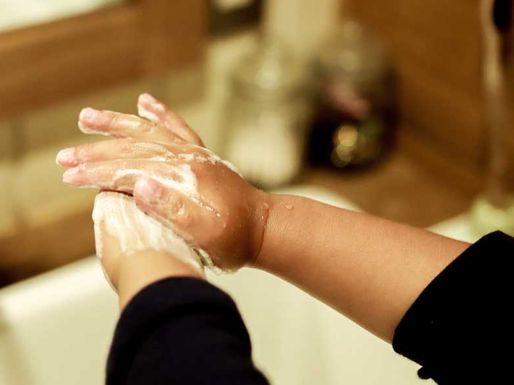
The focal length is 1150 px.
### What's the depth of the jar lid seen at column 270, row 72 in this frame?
0.895 meters

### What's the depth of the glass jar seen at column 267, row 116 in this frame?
0.905 meters

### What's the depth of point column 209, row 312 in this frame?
0.553 meters

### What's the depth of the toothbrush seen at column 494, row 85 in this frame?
0.838 meters

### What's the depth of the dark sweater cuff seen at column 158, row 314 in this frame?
0.551 meters

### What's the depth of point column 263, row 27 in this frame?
0.938 meters

